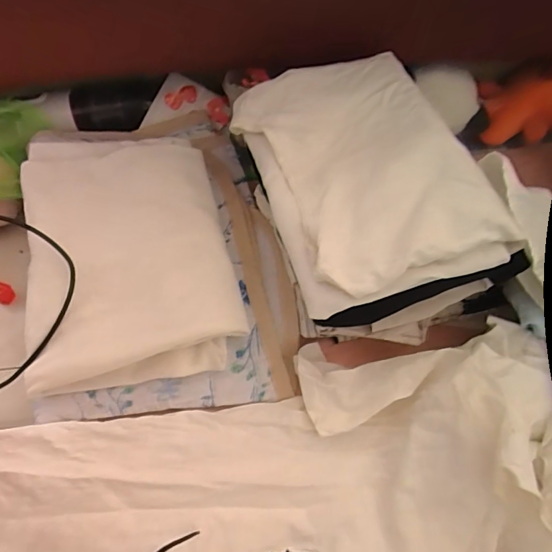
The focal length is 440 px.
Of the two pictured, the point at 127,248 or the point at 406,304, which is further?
the point at 127,248

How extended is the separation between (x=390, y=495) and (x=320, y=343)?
6.76 inches

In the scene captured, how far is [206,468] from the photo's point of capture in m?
0.430

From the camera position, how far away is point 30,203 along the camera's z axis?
0.517 meters

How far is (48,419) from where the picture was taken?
443 mm

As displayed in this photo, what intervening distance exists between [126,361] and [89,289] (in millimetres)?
97

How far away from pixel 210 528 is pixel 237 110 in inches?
17.29

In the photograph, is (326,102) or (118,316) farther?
(326,102)

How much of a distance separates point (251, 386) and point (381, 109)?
336 mm

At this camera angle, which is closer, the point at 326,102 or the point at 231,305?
the point at 231,305

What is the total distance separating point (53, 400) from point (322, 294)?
11.45 inches

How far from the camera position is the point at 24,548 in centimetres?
39.4

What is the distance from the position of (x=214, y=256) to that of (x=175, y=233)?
5.3 cm

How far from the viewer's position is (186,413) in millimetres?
460

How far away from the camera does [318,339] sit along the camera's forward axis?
1.674 ft

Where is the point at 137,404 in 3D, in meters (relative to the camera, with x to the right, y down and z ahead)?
(-0.141, 0.131, 0.451)

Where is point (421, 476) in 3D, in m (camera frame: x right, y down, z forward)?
(0.134, 0.185, 0.408)

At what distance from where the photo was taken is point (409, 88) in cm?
50.8

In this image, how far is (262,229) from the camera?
0.583m

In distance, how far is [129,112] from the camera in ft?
2.263

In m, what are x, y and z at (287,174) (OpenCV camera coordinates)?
(0.012, -0.107, 0.469)
